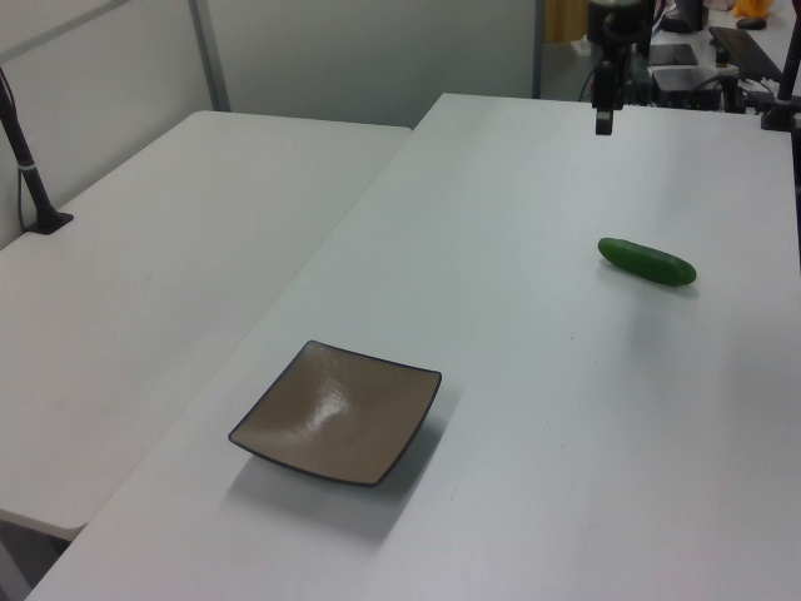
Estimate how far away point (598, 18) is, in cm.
98.2
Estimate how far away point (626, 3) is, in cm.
96.5
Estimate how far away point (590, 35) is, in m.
1.006
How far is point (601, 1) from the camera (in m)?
0.974
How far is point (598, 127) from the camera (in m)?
1.038
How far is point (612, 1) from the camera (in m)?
0.955
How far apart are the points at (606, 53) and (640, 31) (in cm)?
4.9
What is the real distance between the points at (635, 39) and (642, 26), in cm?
2.0
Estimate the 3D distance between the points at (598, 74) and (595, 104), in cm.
3.9
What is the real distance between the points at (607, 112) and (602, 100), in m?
0.025
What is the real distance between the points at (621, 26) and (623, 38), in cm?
1.5
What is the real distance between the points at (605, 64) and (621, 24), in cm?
5.3
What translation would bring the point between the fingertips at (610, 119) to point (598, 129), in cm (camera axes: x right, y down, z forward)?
-2.7, 2.4, -4.4
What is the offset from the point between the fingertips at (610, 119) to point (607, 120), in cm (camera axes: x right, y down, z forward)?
-1.9, 1.5, -5.6
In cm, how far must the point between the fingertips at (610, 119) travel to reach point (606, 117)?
6.3
